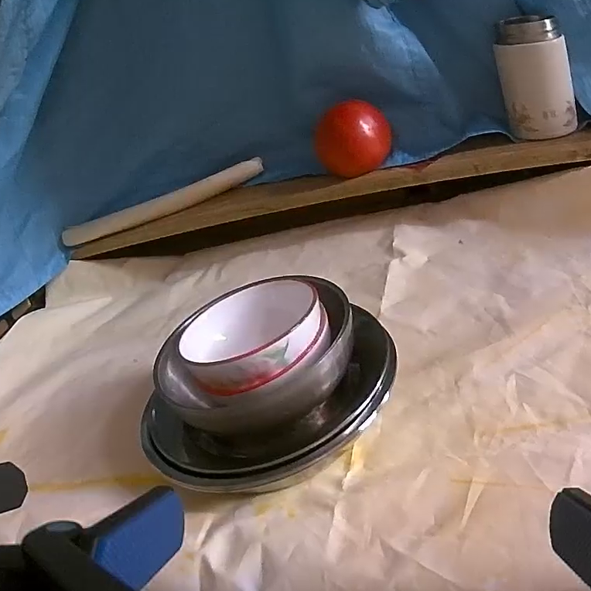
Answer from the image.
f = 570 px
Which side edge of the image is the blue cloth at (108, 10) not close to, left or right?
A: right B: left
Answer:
A
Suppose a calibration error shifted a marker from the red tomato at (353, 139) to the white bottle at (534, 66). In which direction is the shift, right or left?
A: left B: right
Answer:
B
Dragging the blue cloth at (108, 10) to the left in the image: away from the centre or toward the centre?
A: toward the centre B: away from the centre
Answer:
B
